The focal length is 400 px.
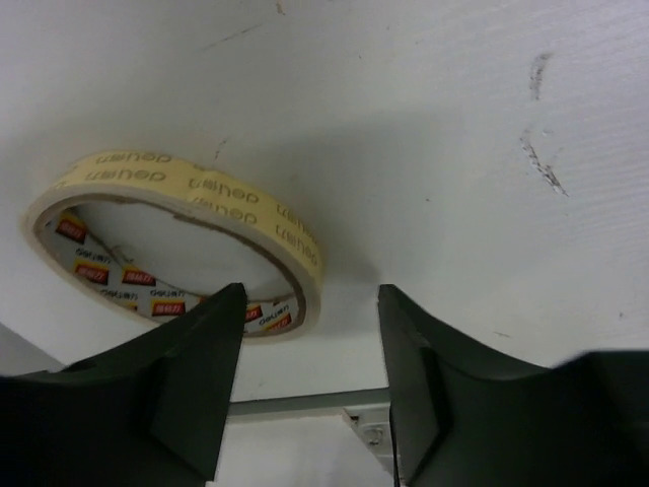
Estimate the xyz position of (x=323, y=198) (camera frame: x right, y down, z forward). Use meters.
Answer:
(-0.001, -0.017, 0.131)

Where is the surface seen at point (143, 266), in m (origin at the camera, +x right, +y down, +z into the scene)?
(-0.076, 0.007, 0.164)

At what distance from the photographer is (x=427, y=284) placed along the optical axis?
15.5cm

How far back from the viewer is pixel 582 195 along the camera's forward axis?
4.73 inches

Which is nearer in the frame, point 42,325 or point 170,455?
point 170,455

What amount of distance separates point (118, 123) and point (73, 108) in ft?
0.043

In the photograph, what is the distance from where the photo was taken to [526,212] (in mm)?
127

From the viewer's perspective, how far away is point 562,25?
0.090 m

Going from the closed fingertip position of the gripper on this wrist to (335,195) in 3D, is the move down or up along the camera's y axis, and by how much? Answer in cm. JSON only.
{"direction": "up", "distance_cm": 3.4}

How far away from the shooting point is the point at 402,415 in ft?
0.353

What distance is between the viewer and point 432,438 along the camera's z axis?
75 mm

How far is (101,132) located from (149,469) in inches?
3.86

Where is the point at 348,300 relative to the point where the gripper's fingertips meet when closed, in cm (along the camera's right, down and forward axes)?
(1.5, 0.5, 1.7)

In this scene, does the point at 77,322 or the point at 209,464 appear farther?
the point at 77,322

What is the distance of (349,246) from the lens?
0.475ft

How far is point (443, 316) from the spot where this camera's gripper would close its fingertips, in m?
0.059

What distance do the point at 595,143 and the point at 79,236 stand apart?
173mm

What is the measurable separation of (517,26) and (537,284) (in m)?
0.094

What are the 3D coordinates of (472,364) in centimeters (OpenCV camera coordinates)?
(2.7, 2.1, 7.3)

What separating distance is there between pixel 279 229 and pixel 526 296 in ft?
0.329

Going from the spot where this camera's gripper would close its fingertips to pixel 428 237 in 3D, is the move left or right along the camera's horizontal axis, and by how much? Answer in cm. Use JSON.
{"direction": "right", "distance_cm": 4.1}

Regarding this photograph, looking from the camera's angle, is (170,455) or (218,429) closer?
(170,455)

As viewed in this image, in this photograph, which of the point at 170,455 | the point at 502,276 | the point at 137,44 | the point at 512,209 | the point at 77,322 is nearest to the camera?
the point at 170,455

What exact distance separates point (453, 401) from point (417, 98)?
77 millimetres

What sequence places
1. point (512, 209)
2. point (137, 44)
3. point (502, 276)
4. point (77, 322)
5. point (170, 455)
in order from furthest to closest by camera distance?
point (77, 322), point (502, 276), point (512, 209), point (137, 44), point (170, 455)

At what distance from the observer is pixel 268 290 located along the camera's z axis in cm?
16.7

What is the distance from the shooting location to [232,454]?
11.50 inches
